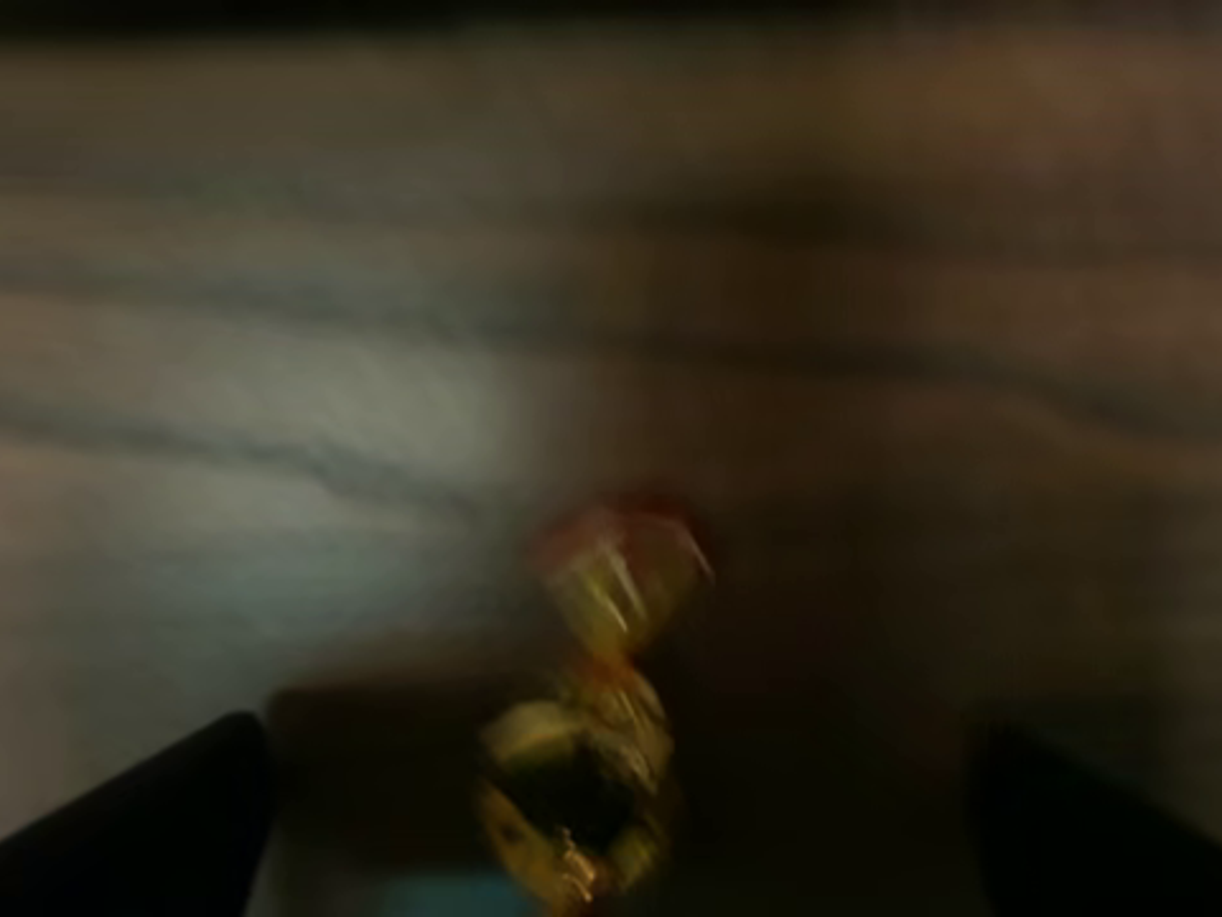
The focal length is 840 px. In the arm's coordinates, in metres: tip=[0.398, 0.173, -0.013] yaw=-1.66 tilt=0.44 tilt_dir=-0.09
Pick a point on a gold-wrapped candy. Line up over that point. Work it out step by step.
Gold-wrapped candy: pixel (581, 739)
Spot straight below the gripper: (631, 722)
Offset right in the picture ≈ -0.005 m
Offset up in the picture ≈ 0.003 m
Picture right, in the arm's axes = (cos(yaw), sin(yaw)) = (cos(-1.66), sin(-1.66)) = (-0.089, -0.996)
Picture up, in the arm's axes = (-sin(yaw), cos(yaw)) = (0.996, -0.089)
Move = offset right × picture right + offset up × picture up = -0.005 × (-0.089, -0.996) + 0.003 × (0.996, -0.089) = (0.003, 0.005) m
Goal = tip + move = (0.398, 0.173) + (0.003, 0.005) = (0.401, 0.178) m
Length of the move = √(0.003² + 0.005²) = 0.006 m
Already lined up (within 0.02 m)? 0.006 < 0.02, so yes
